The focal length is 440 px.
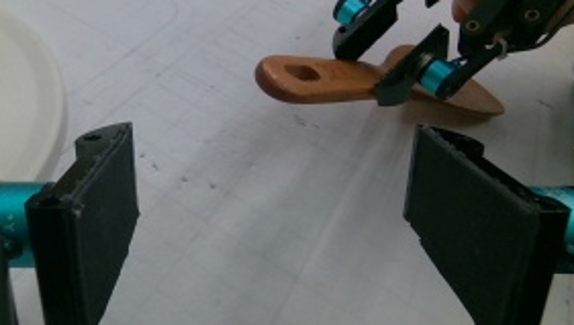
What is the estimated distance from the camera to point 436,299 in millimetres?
217

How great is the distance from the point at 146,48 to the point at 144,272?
15.0 centimetres

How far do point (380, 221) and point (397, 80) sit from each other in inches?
2.89

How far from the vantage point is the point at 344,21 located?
0.224 metres

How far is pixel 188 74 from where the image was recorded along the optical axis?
264 mm

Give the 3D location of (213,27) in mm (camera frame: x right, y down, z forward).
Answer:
(-52, -94, 301)

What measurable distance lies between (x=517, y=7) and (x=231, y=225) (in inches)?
6.24

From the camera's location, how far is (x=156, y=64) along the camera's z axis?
262 millimetres

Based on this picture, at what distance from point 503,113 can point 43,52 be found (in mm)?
299

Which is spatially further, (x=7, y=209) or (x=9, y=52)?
(x=9, y=52)

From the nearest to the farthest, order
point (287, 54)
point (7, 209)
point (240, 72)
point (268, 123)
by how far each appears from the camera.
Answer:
point (7, 209), point (268, 123), point (240, 72), point (287, 54)

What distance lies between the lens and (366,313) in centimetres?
20.2

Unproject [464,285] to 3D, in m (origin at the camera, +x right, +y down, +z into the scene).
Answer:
(0.033, 0.023, 0.090)

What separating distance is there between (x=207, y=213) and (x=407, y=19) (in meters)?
0.260

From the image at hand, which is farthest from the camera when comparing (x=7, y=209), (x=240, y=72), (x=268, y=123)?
(x=240, y=72)

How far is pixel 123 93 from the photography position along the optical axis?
24.1 centimetres

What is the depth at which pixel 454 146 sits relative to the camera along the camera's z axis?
96mm

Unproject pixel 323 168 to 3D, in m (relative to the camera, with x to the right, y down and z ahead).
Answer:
(0.019, 0.003, 0.247)

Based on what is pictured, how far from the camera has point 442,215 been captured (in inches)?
3.84

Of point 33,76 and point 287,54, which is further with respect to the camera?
point 287,54

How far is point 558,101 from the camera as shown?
0.355 metres

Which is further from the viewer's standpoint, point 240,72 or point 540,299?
point 240,72
